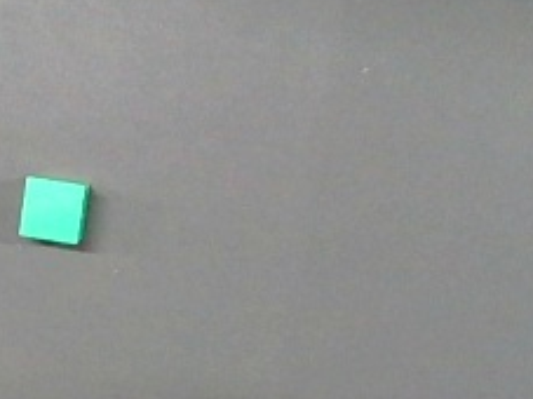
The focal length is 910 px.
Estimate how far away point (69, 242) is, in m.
0.555
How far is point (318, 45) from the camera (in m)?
0.557
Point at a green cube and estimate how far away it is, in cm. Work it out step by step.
Position in the image: (52, 214)
Edge pixels: (21, 207), (84, 215)
Apparent size = √((84 - 21)² + (215 - 207)²) = 64 px
True size ≈ 3.8 cm
Depth = focal length · true size / apparent size = 910 · 3.8 / 64 = 54.0 cm
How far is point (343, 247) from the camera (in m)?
0.577
